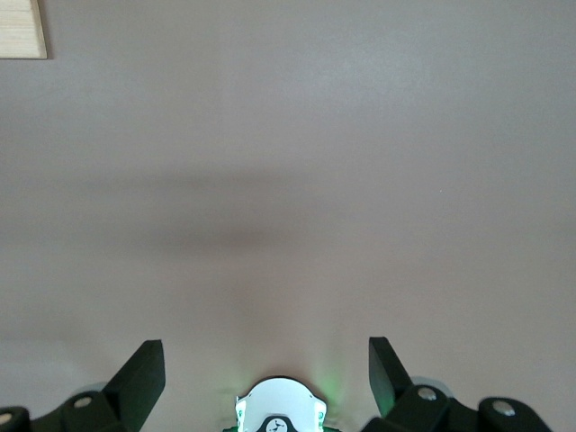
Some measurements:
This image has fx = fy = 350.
Operator: The spot at [439, 16] — depth? Answer in centimeters. Digits only.
Robot: 52.0
Operator: The table at [265, 353] — depth? Answer in centimeters. Digits only.
Robot: 70.1
Operator: The spot at [129, 64] — depth? Answer in centimeters. Digits only.
Robot: 55.4
Operator: The spot at [303, 232] — depth? Answer in centimeters. Digits only.
Robot: 62.5
